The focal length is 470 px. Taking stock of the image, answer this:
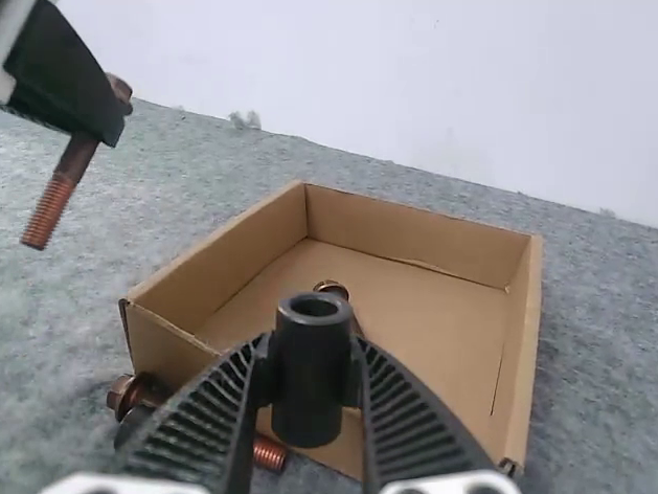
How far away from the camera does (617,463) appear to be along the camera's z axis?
18.5 centimetres

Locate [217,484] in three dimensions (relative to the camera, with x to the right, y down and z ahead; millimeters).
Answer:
(-17, 37, 73)

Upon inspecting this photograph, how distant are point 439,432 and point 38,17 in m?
0.144

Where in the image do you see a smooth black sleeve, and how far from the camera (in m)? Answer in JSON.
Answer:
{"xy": [311, 322], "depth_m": 0.106}

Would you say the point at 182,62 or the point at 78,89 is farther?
the point at 182,62

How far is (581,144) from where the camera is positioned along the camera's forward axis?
377 millimetres

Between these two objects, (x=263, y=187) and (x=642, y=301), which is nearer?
(x=642, y=301)

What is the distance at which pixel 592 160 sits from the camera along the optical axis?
14.83 inches

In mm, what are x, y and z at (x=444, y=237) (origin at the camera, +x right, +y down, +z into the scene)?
(68, -6, 279)

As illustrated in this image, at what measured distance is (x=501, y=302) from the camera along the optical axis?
0.269m

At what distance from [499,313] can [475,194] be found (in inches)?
6.76

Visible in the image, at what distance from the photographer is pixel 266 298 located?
261 mm

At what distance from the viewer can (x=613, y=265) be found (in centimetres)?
31.7

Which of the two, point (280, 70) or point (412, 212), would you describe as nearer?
point (412, 212)

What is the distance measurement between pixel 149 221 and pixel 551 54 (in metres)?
0.325

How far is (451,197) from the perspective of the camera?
0.397m

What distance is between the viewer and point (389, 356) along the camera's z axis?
0.352 feet

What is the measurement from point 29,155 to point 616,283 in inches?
18.79
